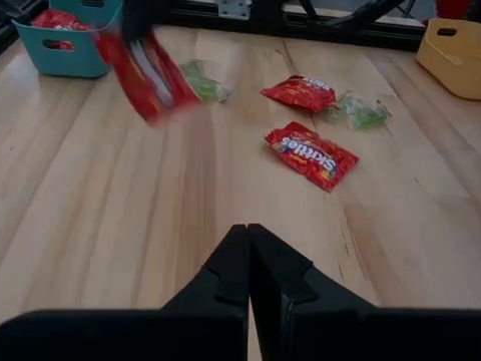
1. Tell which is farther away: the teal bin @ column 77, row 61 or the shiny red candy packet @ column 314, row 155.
That would be the teal bin.
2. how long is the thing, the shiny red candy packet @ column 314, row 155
My estimate is 82 millimeters.
